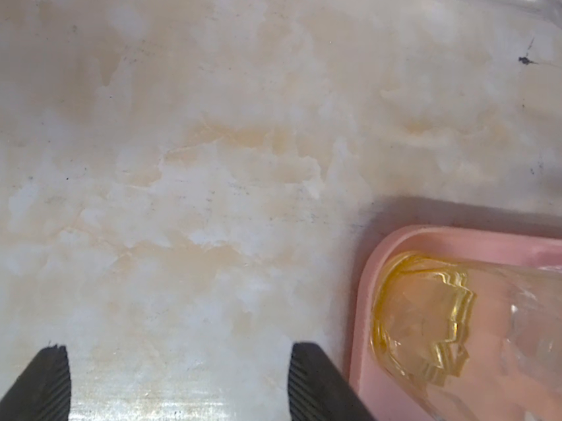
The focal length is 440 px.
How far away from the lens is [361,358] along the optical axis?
9.24 inches

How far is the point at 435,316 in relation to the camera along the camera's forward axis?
258 millimetres

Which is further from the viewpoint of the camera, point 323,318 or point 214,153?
point 323,318

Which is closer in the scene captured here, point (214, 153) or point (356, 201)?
point (214, 153)

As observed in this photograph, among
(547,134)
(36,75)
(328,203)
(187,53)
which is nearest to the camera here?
(36,75)

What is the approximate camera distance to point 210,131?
0.631ft

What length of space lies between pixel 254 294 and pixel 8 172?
11.8 centimetres

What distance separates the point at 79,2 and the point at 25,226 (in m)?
0.087

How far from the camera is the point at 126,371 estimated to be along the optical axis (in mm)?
189

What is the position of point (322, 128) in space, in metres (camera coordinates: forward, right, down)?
(0.220, 0.018, -0.038)

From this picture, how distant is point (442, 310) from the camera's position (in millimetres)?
260

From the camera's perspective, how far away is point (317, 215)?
225mm

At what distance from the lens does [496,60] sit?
0.270m

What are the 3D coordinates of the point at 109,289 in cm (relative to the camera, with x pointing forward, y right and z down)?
(18.0, -7.1, 3.1)

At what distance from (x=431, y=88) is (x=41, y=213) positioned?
0.662 feet

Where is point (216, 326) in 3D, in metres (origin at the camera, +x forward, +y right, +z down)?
(0.206, -0.030, 0.047)

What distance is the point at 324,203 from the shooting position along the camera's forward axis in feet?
0.741

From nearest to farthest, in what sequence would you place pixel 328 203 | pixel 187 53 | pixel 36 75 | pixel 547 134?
pixel 36 75 → pixel 187 53 → pixel 328 203 → pixel 547 134

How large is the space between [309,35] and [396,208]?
93 millimetres

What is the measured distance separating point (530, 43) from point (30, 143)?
0.903ft

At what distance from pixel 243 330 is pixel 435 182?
0.408 ft

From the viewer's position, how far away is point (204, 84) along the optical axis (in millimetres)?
188

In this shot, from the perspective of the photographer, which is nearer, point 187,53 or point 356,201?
point 187,53
